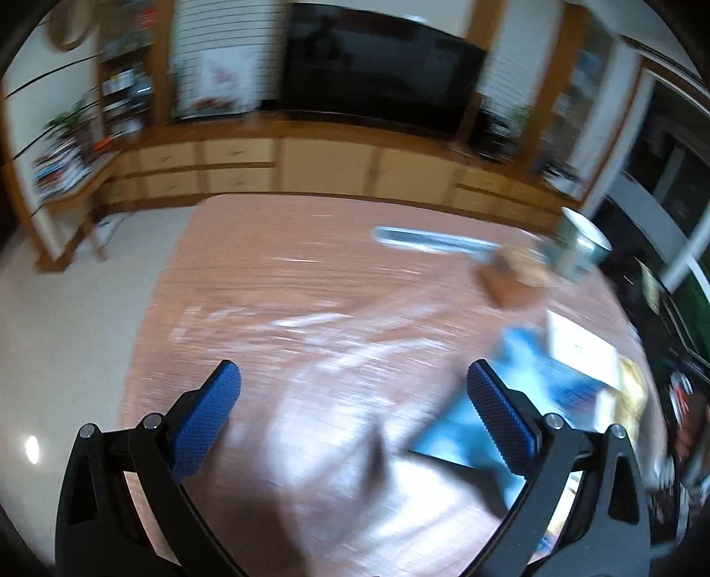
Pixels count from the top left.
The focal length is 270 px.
Prompt: Need depth of the spot at pixel x=496, y=111 from the camera.
(A) 3.7 feet
(B) 5.3 feet
Response: (B) 5.3 feet

Prompt: Need depth of the spot at pixel x=355, y=102 from the camera.
(A) 7.7 feet
(B) 4.4 feet
Response: (B) 4.4 feet

Prompt: Need depth of the spot at pixel x=163, y=171 from the camera.
(A) 4.0 feet
(B) 11.5 feet
(C) 19.4 feet
(D) 6.8 feet
Response: (A) 4.0 feet

Prompt: Need depth of the spot at pixel x=559, y=210 from the camera.
(A) 6.2 feet
(B) 11.2 feet
Response: (A) 6.2 feet

Prompt: Need depth of the spot at pixel x=258, y=478 from the camera.
(A) 0.8 feet
(B) 0.2 feet
(C) 0.4 feet
Response: (C) 0.4 feet

